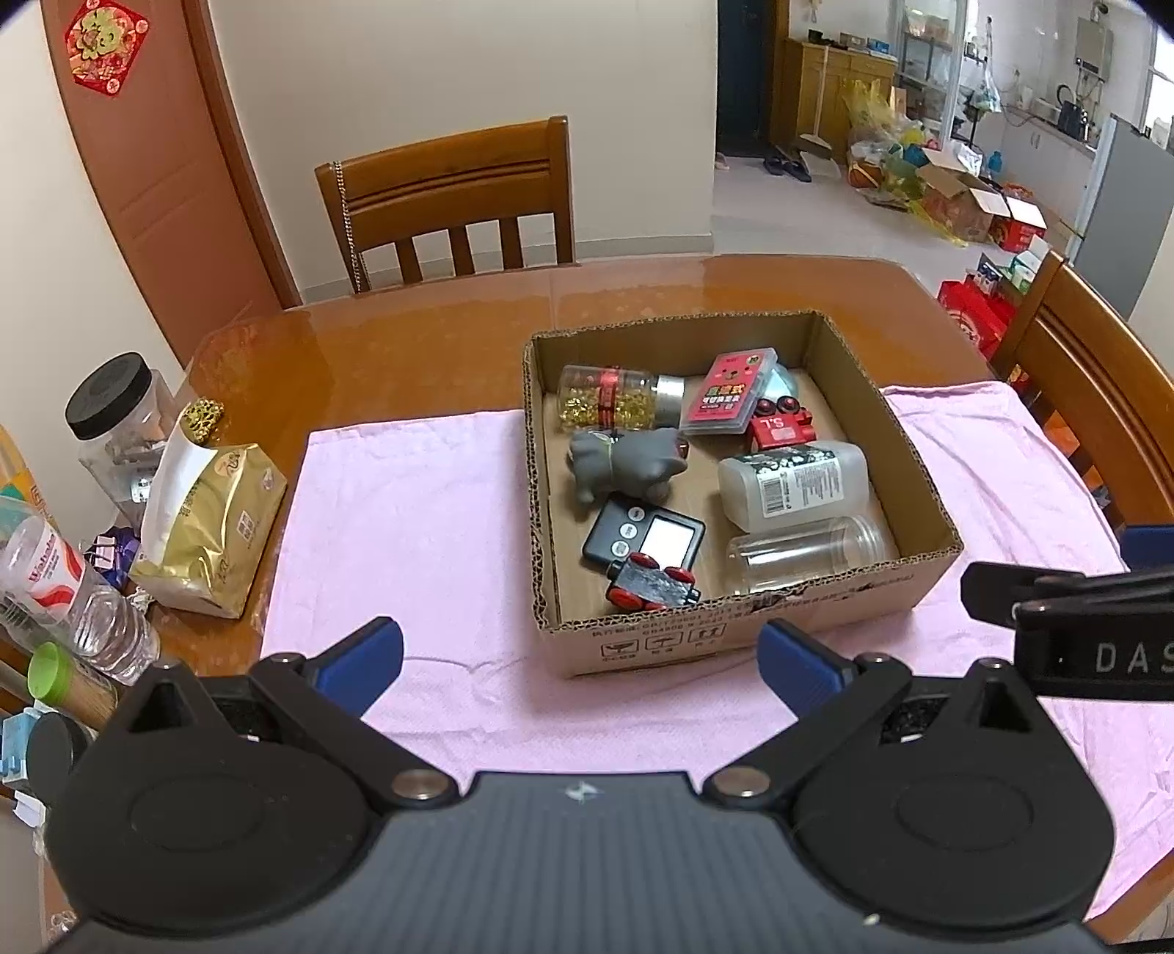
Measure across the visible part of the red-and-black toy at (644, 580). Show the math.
Physical size ≈ 4.6 cm
Edge pixels: (609, 584), (693, 576)
Size in pixels = √((693 − 609)² + (584 − 576)²) = 84 px
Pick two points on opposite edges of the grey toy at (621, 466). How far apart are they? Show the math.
Physical size ≈ 7.4 cm
Edge pixels: (571, 468), (686, 464)
Size in pixels = √((686 − 571)² + (468 − 464)²) = 115 px
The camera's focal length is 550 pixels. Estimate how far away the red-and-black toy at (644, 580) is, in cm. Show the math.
Depth = focal length × physical size / size in pixels = 550 × 4.6 / 84 = 30.1 cm
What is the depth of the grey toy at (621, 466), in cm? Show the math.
Depth = focal length × physical size / size in pixels = 550 × 7.4 / 115 = 35.4 cm
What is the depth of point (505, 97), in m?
1.55
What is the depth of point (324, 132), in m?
1.53
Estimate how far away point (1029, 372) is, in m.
0.51
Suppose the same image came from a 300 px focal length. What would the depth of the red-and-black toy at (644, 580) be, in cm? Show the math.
Depth = focal length × physical size / size in pixels = 300 × 4.6 / 84 = 16.4 cm
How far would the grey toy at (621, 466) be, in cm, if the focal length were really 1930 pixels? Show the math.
Depth = focal length × physical size / size in pixels = 1930 × 7.4 / 115 = 124.2 cm
